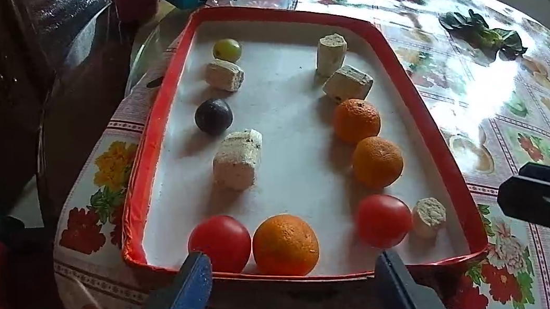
Thinking about the red tray at <404, 92>, would the pale block at <238, 166> need to go farther away from the camera or closer to the camera to end up in the same spot? Answer: Farther.
Direction check: does moving the green round fruit at <227, 50> to the small pale chunk mean going left or right in the image? Answer: Right.
Benchmarked against the dark round fruit at <214, 115>, is the big orange at <286, 244> farther or closer from the viewer's standpoint? Answer: Closer.
If you use the red tray at <404, 92> as a reference, is the pale block at <238, 166> on the left or the right in the photo? Answer: Left.
The big orange at <286, 244> is the goal; which way does the green round fruit at <227, 50> move relative to the camera: farther or closer? Answer: Closer.
Would the gripper, opening to 2 in, be wide enough for the pale block at <238, 166>? Write 1 for yes and 0 for no. Answer: 1
